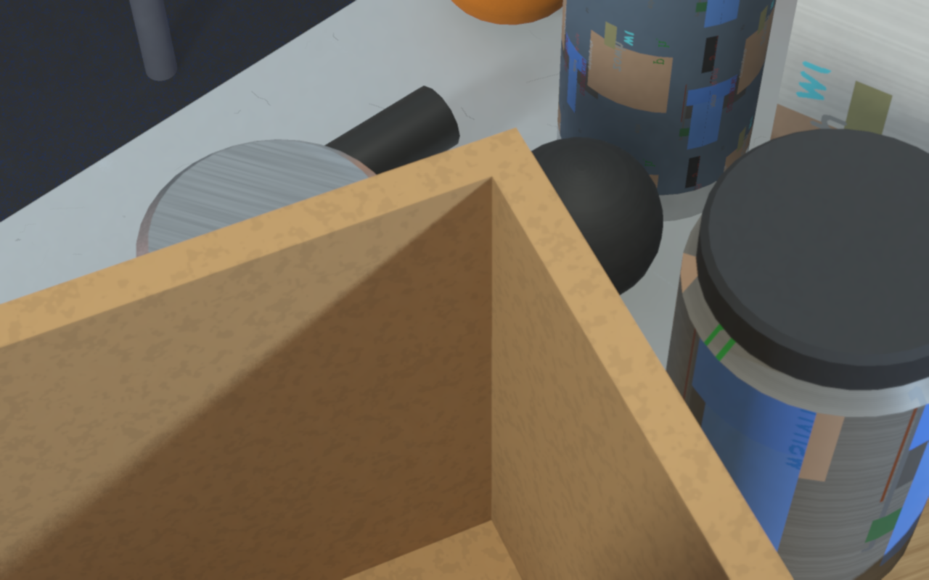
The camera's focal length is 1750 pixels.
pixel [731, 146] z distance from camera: 60.1 cm
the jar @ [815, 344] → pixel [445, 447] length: 12.1 cm
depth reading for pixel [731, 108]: 58.3 cm
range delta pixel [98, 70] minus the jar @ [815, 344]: 113.0 cm
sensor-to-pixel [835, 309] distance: 43.0 cm
